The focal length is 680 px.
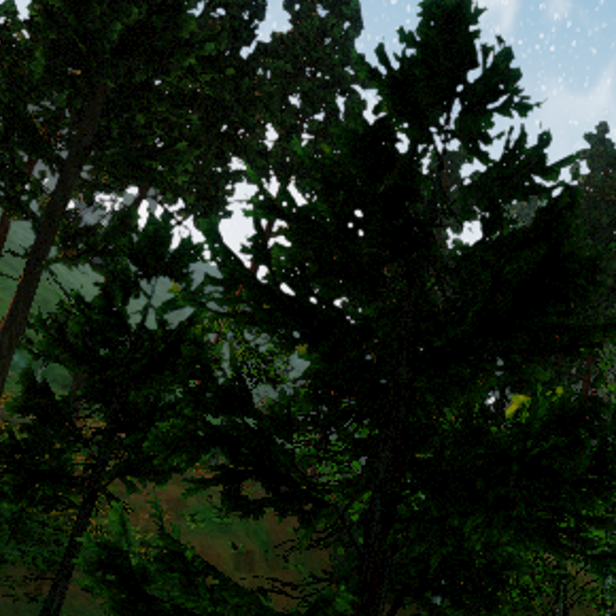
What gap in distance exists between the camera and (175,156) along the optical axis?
29249mm

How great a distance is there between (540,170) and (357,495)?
362 cm

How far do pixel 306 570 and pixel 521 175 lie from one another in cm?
2239

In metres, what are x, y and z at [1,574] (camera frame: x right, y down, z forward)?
(-6.64, 6.01, 17.74)

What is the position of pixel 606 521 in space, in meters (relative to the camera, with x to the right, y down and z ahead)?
(2.26, 1.59, 4.80)

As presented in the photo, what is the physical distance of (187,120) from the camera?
1300 inches

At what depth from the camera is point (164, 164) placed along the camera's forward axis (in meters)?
30.3

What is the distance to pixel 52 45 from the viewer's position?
29.4 metres

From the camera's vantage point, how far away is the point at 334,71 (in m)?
41.1

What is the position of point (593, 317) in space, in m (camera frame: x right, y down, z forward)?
(19.33, 0.58, 42.58)

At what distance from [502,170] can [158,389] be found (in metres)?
12.1

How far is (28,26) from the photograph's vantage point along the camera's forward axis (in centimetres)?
3134

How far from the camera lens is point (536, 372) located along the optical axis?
79.8 ft

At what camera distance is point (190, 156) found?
33.2 m

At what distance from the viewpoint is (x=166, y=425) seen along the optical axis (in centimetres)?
689

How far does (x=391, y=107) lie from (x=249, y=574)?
64.9ft
